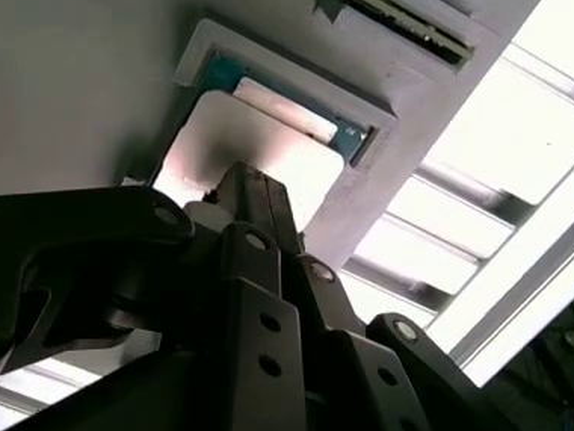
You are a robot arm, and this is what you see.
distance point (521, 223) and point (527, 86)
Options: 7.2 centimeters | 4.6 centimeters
4.6 centimeters
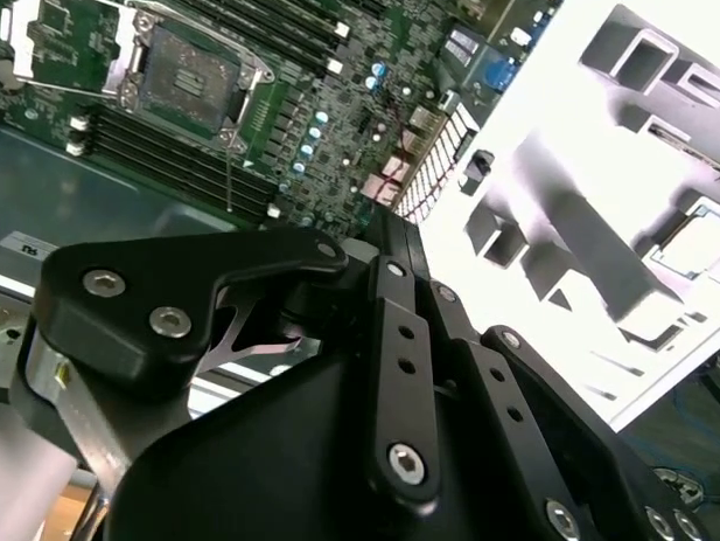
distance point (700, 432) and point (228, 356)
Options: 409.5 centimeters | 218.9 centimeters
218.9 centimeters
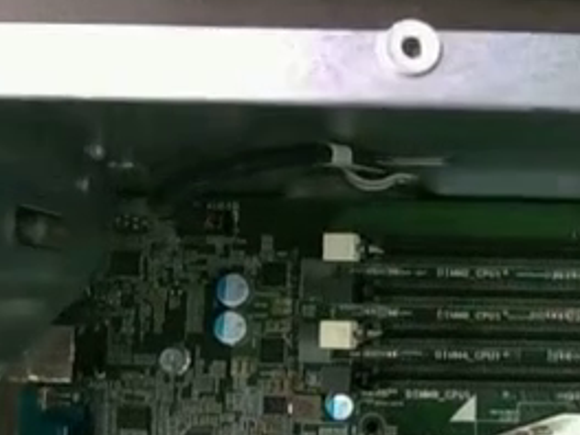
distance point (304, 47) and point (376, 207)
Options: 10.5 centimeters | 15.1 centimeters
15.1 centimeters
